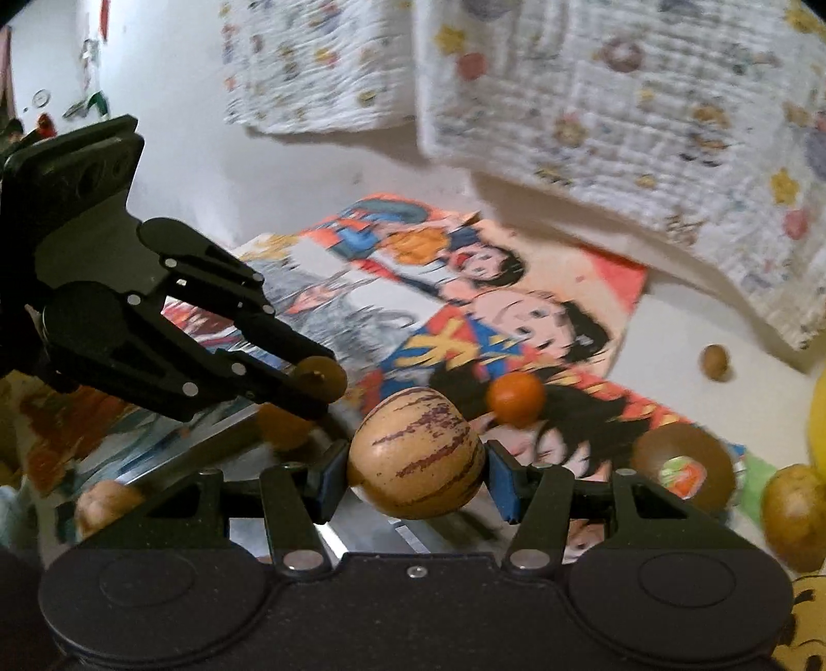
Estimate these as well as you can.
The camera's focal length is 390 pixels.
<question>3 inches wide hole, the striped fruit at pixel column 417, row 460 pass or not
Reply YES or NO.</question>
<answer>YES.</answer>
<question>distance camera the small brown round fruit at pixel column 715, row 355
Answer in a sentence.</question>
<answer>In camera coordinates, the small brown round fruit at pixel column 715, row 355 has a depth of 9.6 inches.</answer>
<question>Quick check: width of the small orange fruit at pixel column 514, row 399? Answer in a sentence.</question>
<answer>The physical width of the small orange fruit at pixel column 514, row 399 comes out to 1.4 inches.</answer>
<question>Which one's further back, the striped fruit at pixel column 417, row 460 or the small orange fruit at pixel column 514, row 399? Answer in a sentence.</question>
<answer>Measured from the camera, the farther of the striped fruit at pixel column 417, row 460 and the small orange fruit at pixel column 514, row 399 is the small orange fruit.</answer>
